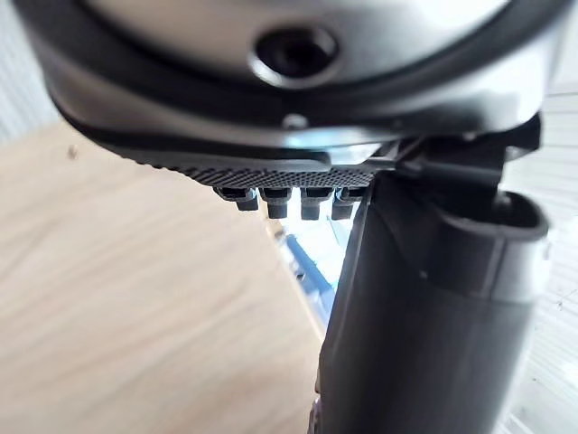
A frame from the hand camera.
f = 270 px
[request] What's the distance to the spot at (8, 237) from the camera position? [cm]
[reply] Roughly 19.1 cm from the viewpoint.
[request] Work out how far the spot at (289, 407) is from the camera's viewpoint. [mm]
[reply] I'd say 295 mm.
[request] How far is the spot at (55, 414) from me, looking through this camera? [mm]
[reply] Depth: 229 mm.
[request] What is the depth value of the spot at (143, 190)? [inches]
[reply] Looks like 8.2 in.
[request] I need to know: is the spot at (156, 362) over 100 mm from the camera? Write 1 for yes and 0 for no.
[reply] 1
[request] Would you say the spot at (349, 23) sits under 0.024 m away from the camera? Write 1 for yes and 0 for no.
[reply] 0
